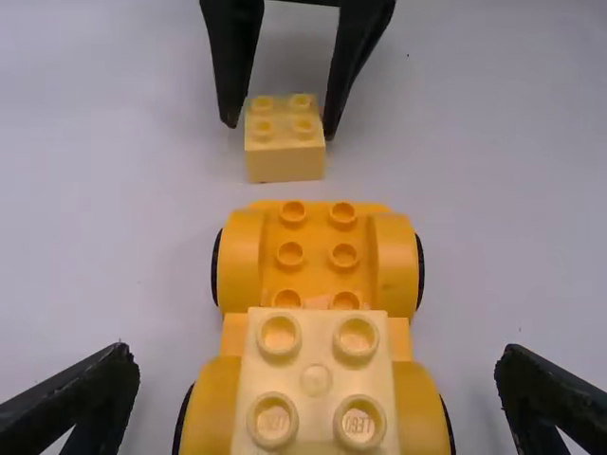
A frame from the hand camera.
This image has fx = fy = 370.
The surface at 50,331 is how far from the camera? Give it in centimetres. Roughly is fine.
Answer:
12 centimetres.
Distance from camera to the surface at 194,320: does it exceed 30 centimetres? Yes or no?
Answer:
No.
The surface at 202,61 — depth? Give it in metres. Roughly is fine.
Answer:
0.22 metres.
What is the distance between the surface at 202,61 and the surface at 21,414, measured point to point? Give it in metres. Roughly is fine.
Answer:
0.21 metres.
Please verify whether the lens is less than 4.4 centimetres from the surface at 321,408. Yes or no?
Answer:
No.
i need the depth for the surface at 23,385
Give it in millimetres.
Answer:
110 millimetres.
